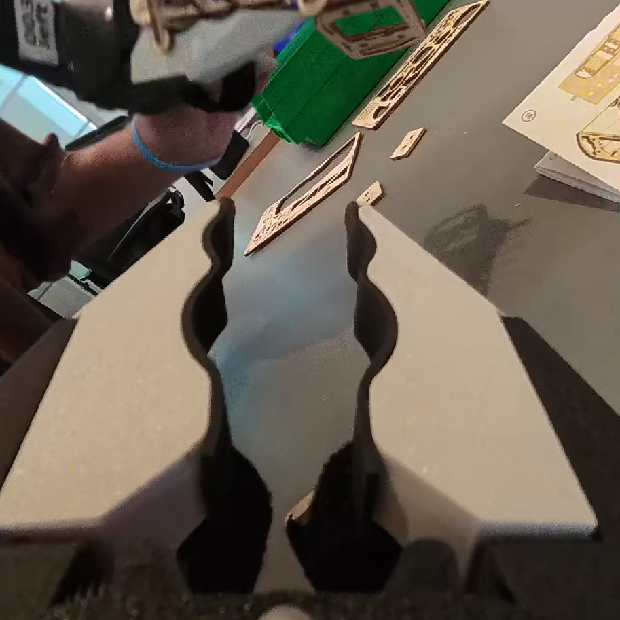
**What is the depth value of the surface at column 619, row 205?**
Looks like 222mm.

**Verify: the surface at column 240, row 157 has smaller depth from the camera than the surface at column 308, row 199.**
no

**Give me the direct distance from the surface at column 259, row 332 to the surface at column 308, row 199.**
Roughly 182mm.

**Which is farther from the spot the photo was taken from, the surface at column 65, row 58 or the surface at column 259, row 332?**
The surface at column 259, row 332, I'd say.

**which one closer to camera, the surface at column 230, row 367 or the surface at column 227, row 244?**
The surface at column 227, row 244, I think.

